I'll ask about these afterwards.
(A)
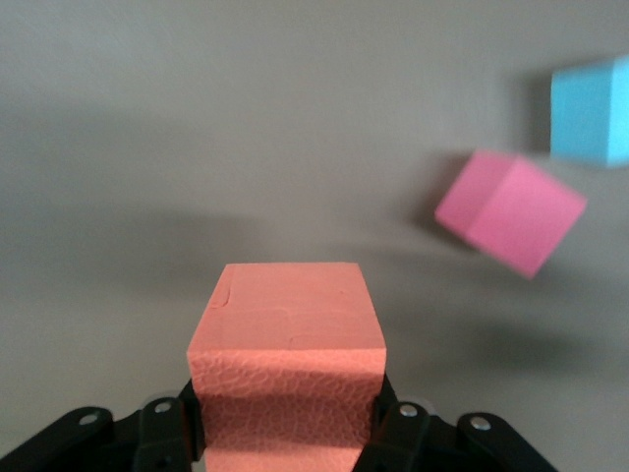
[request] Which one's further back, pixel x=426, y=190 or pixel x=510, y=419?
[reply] Pixel x=510, y=419.
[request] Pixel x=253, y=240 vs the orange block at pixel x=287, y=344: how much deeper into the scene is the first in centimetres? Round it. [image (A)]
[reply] 19cm.
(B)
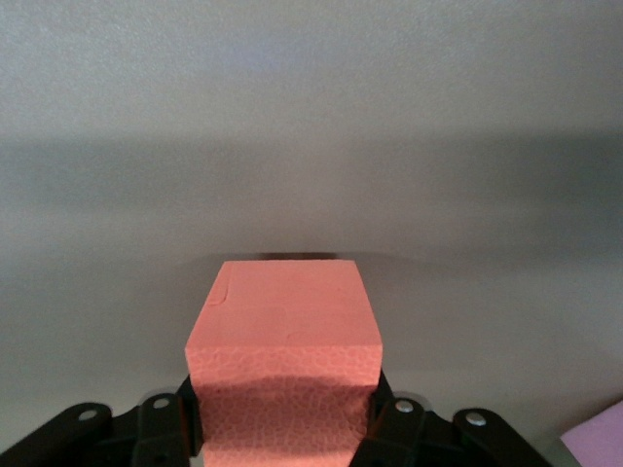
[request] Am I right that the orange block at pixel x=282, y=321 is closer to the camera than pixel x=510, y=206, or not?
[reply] Yes.
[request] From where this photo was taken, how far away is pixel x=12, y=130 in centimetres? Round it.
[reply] 16cm.
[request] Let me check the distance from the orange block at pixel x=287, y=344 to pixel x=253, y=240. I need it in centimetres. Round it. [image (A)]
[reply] 20cm.
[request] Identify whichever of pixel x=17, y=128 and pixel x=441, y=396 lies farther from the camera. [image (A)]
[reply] Pixel x=441, y=396.
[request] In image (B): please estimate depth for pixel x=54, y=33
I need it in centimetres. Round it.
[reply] 15cm.
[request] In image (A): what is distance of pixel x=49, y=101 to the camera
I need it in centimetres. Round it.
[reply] 27cm.
